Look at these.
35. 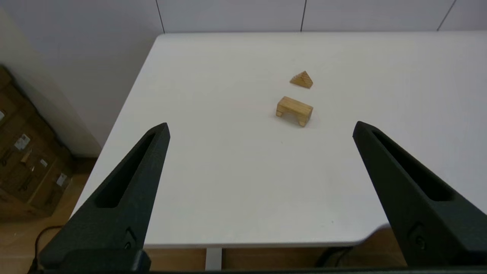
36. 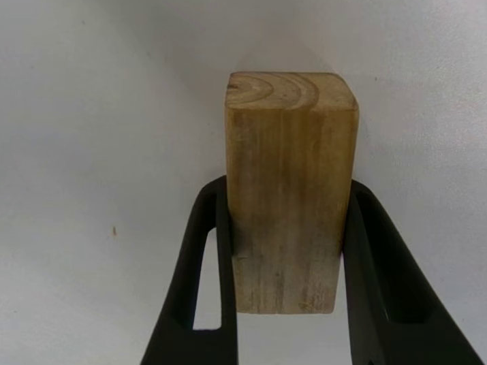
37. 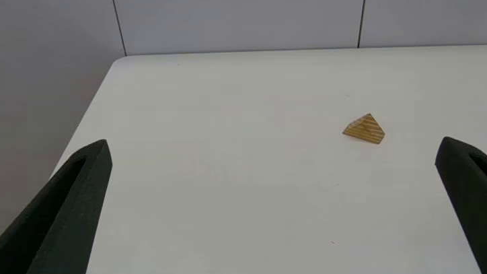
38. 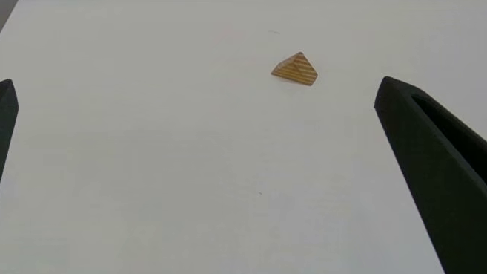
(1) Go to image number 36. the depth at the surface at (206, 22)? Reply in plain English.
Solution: I'd say 0.116 meters.
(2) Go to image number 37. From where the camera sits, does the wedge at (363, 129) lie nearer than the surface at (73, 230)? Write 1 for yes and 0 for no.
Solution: 0
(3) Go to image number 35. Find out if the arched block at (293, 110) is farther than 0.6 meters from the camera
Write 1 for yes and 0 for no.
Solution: 0
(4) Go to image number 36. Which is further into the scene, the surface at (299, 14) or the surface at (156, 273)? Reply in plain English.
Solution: The more distant is the surface at (156, 273).
